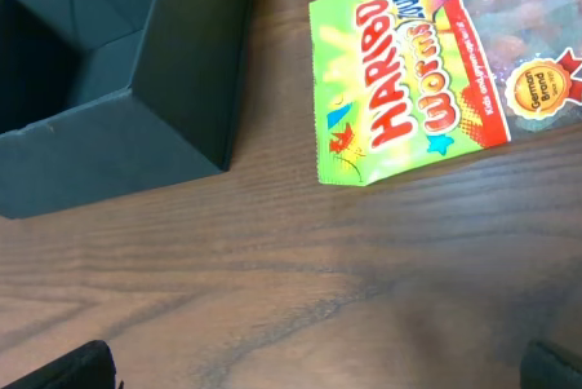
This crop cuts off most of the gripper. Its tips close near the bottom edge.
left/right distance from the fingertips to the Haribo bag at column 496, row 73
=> For the Haribo bag at column 496, row 73: 8.4 centimeters right.
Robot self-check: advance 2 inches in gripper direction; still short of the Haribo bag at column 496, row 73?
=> yes
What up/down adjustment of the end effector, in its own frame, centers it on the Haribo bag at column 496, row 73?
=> You'd move 5.3 centimeters up.
